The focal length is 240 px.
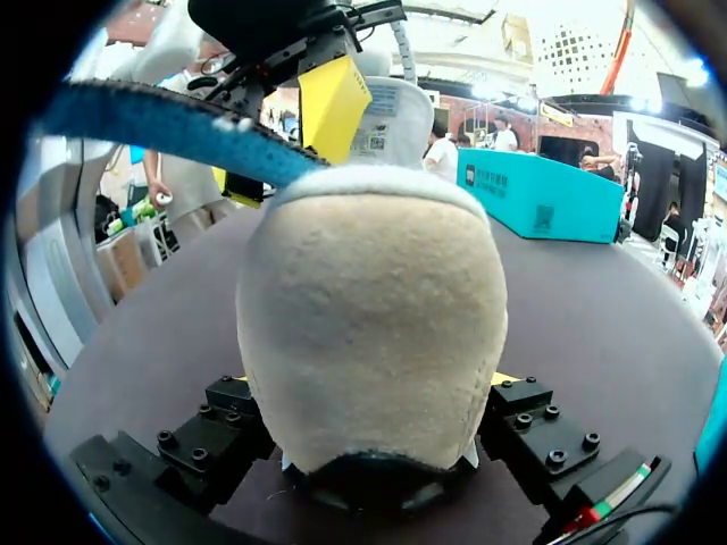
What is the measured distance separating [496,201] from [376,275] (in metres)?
0.469

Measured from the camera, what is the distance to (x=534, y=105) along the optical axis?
3.668 metres

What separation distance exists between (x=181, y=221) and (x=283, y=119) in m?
4.284

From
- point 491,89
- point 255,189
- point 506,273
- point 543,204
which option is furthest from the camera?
point 491,89

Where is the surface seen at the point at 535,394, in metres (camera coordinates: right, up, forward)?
(0.054, -0.040, 0.063)

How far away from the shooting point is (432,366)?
46 mm

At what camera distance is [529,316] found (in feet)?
0.599

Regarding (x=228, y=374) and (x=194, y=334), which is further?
(x=194, y=334)

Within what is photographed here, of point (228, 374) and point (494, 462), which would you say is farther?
point (228, 374)

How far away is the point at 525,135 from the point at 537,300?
6.137 m

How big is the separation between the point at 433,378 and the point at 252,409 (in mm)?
58

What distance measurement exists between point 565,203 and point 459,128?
5687mm

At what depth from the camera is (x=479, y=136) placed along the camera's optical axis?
4397 millimetres

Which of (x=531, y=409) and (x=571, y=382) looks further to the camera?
(x=571, y=382)

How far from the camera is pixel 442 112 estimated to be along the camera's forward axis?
4.584 metres

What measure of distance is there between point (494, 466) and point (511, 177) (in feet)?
1.385

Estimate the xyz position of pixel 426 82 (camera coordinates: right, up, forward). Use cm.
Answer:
(114.9, 486.9, 434.6)

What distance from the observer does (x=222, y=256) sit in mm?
311

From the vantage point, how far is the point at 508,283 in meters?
0.230

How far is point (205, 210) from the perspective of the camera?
2.390 feet

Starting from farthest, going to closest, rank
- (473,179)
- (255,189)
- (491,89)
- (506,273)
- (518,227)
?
(491,89) → (473,179) → (518,227) → (506,273) → (255,189)

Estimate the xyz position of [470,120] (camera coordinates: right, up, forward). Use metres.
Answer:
(2.139, 3.733, 4.445)

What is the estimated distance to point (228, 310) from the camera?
0.197 meters
